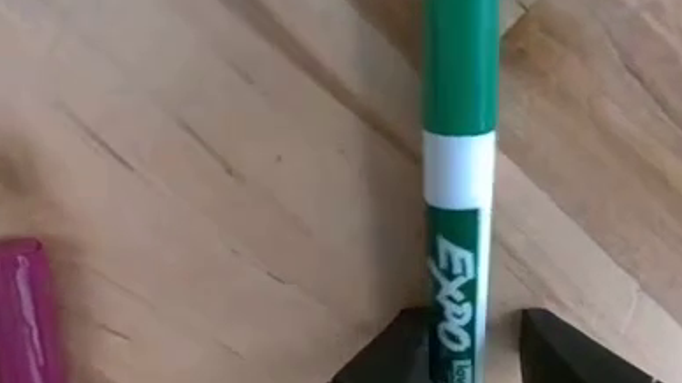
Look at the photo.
Check whether the distance from the camera to the pink marker @ [23, 343] exceeds 20 centimetres.
No

Estimate how far from the lens the point at [631, 20] is. Answer in cm.
6.7 centimetres

Are the camera and the green-capped marker @ [450, 232] separated by more than 4 centimetres?
Yes

What's the distance to the point at [651, 241] from the camera position? Answer in cm.
7.6 centimetres

How far is the point at [99, 174] from where the picture was taken? Answer in cm.
8.5 centimetres

